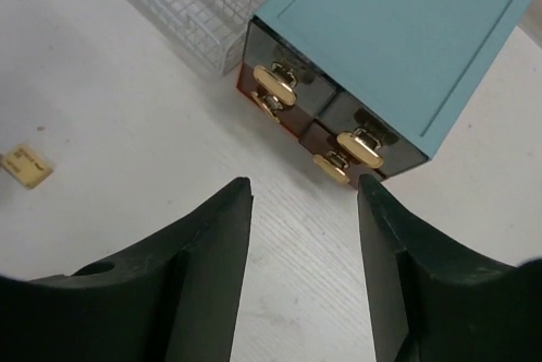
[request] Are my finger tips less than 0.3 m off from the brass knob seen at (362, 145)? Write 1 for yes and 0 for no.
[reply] 1
